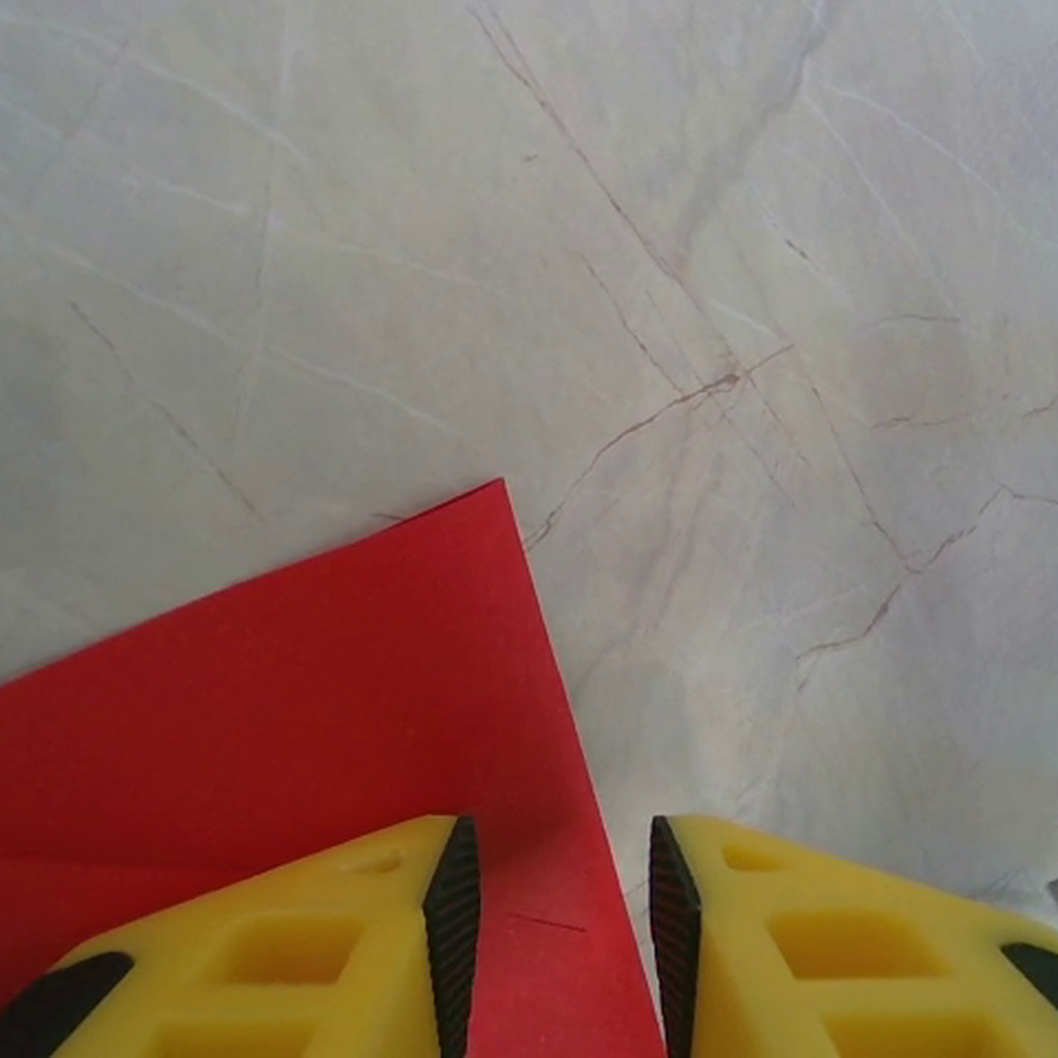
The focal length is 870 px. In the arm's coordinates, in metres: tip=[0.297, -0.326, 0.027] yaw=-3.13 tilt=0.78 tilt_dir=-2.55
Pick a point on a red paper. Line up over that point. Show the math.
Red paper: at (362, 688)
Spot straight below the gripper: (511, 834)
Offset right in the picture ≈ -0.019 m
Offset up in the picture ≈ 0.020 m
Picture right, in the arm's axes = (cos(yaw), sin(yaw)) = (cos(-3.13), sin(-3.13)) = (-1.000, -0.012)
Picture up, in the arm's axes = (-sin(yaw), cos(yaw)) = (0.012, -1.000)
Move = offset right · picture right + offset up · picture up = -0.019 · (-1.000, -0.012) + 0.020 · (0.012, -1.000) = (0.019, -0.020) m
Goal = tip + move = (0.297, -0.326) + (0.019, -0.020) = (0.316, -0.346) m
Distance to move = √(0.019² + (-0.020)²) = 0.028 m
Lined up before the move (within 0.02 m)? 0.028 ≥ 0.02, so no
